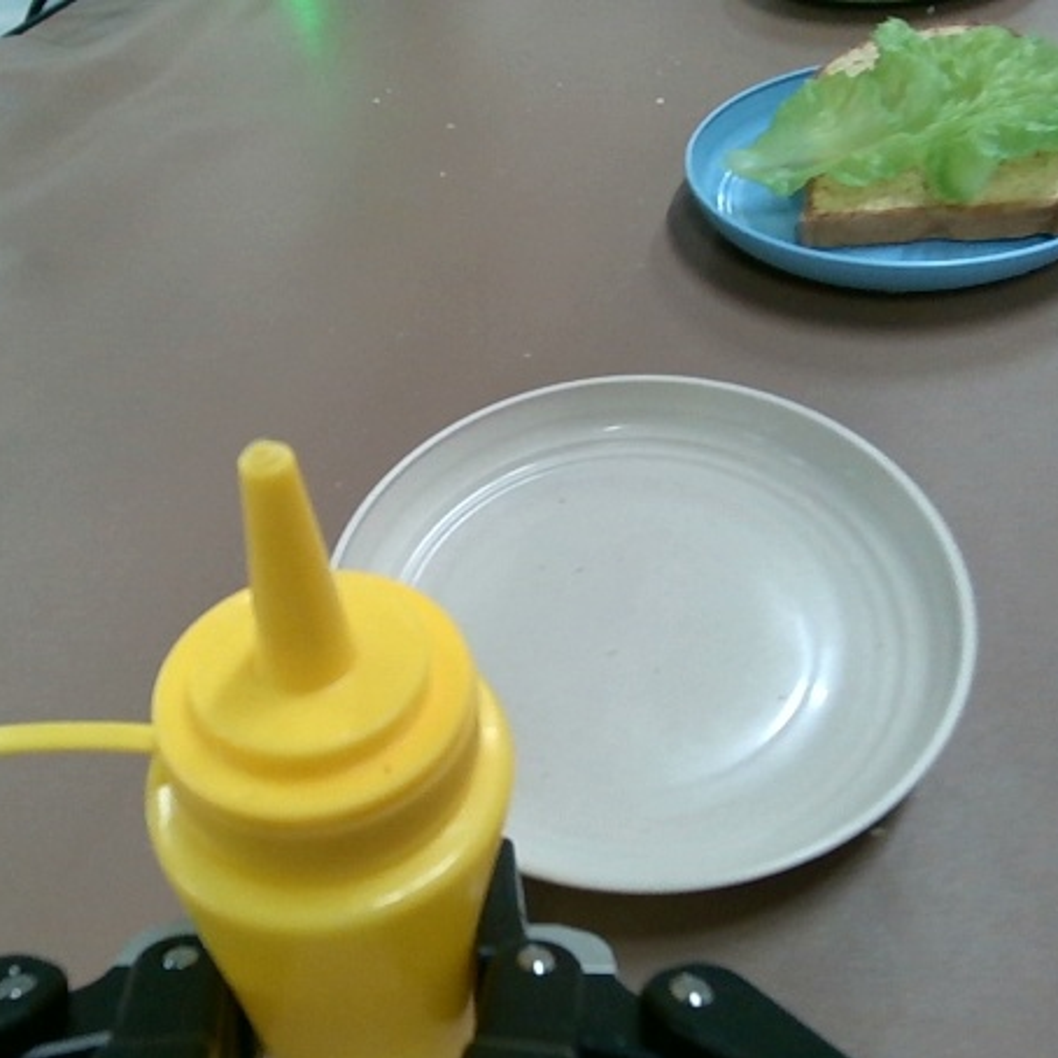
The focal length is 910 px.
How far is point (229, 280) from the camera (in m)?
0.490
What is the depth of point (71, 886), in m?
0.277
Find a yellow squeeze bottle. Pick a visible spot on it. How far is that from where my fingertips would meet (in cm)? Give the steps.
Where the fingertips would meet: at (386, 891), depth ≈ 16.4 cm
Yellow squeeze bottle: at (329, 786), depth ≈ 9.3 cm
Forward = object depth − fingertip depth = 9.3 − 16.4 = -7.1 cm
Right of the fingertips ≈ -0.1 cm
Down from the fingertips ≈ -3.7 cm
Straight-line distance = √(forward² + right² + down²) = √((-7.1)² + (-0.1)² + (-3.7)²) = 8.0 cm
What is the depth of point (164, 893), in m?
0.271
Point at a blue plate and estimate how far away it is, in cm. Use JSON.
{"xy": [758, 222], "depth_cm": 42.9}
